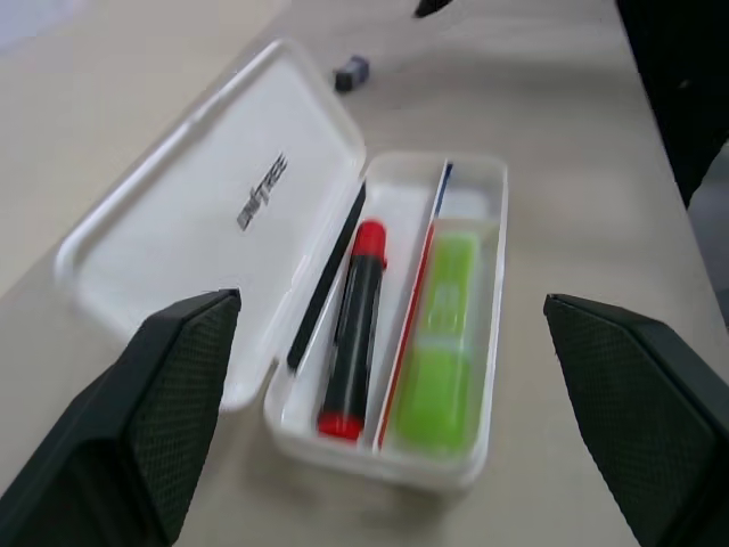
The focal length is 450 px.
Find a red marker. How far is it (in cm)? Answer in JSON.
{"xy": [354, 329], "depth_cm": 20.1}
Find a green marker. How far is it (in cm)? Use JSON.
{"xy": [436, 358], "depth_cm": 18.9}
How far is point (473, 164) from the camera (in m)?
0.282
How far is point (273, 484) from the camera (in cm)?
16.7
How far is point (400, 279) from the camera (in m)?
0.233
